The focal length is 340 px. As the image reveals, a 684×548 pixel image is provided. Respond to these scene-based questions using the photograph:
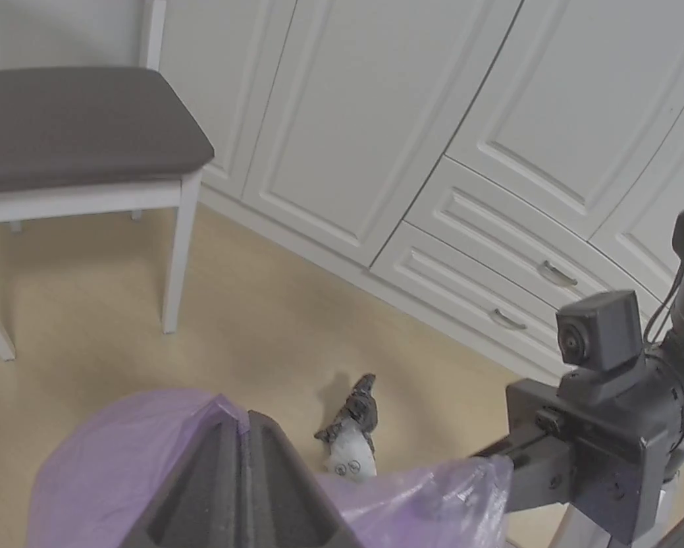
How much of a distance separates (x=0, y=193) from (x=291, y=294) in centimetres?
69.5

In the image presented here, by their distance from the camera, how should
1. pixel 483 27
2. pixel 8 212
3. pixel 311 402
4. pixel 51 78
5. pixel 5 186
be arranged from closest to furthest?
pixel 5 186 < pixel 8 212 < pixel 51 78 < pixel 483 27 < pixel 311 402

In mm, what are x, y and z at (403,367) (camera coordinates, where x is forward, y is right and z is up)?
(884, 160, -235)

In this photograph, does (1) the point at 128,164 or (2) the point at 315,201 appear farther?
(2) the point at 315,201

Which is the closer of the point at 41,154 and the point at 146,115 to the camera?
the point at 41,154

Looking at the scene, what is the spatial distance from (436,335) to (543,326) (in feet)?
0.978

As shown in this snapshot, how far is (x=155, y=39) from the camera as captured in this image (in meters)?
0.501

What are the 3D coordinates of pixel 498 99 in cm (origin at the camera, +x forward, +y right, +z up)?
(61.3, 32.1, 32.3)

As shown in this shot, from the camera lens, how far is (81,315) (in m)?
0.574

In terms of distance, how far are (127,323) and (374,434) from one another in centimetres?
58.1

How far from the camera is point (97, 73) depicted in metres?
0.436

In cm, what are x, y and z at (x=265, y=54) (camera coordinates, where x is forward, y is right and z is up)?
(64.5, -14.4, 48.0)

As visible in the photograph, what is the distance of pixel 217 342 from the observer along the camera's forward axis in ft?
2.293

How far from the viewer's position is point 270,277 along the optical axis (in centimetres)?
89.1

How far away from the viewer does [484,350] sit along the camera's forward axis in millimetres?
1030

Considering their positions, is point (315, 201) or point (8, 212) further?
point (315, 201)

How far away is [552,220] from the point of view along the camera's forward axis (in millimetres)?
731

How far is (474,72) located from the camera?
1.941 feet

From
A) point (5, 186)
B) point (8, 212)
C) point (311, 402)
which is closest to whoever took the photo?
point (5, 186)

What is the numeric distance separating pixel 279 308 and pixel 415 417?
41.7 centimetres

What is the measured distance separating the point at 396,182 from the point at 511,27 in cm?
39.5

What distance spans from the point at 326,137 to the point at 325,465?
686 millimetres

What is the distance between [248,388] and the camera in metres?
0.663
